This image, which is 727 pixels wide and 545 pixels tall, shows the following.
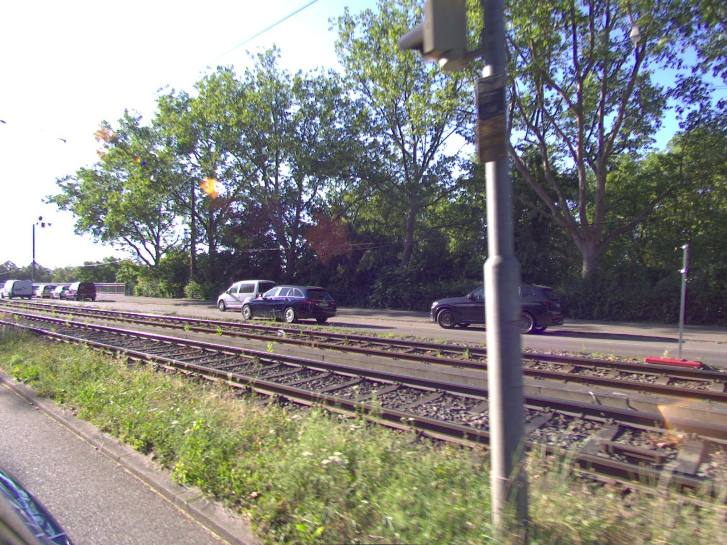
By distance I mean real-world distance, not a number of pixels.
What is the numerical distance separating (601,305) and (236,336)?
14.7 metres

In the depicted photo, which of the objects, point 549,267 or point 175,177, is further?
point 175,177

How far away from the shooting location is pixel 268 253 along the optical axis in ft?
111

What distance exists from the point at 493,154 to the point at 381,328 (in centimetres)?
1567

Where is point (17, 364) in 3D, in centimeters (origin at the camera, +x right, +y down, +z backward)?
(-573, 148, -774)

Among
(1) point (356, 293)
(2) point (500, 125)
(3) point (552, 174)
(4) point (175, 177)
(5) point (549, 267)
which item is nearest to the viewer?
(2) point (500, 125)

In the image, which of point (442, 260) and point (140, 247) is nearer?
point (442, 260)

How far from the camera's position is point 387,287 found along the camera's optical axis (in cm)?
2634

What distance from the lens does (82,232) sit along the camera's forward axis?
40455mm

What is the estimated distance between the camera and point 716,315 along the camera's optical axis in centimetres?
1604

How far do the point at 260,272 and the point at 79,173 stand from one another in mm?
24336

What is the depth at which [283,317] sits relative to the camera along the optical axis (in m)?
17.5

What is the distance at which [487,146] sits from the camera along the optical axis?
6.80 feet

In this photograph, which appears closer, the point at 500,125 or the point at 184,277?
the point at 500,125

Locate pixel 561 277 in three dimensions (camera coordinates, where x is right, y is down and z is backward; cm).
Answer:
(1078, 26, -2433)

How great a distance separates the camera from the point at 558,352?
10361 mm

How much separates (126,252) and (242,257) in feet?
71.4

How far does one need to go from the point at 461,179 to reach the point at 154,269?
118 feet

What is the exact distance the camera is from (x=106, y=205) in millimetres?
42393

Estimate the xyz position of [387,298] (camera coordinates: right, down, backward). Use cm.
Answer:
(141, 145, -2619)

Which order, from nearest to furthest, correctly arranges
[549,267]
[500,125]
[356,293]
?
[500,125], [549,267], [356,293]

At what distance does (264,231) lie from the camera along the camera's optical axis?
1323 inches

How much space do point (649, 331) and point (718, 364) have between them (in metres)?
7.84
